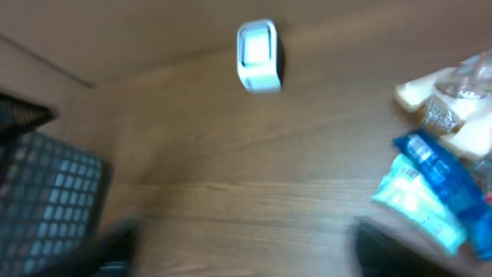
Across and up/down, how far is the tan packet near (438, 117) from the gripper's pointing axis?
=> 11.6 inches right; 2.2 inches down
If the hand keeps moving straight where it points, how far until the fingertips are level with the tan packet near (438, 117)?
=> 11.2 inches
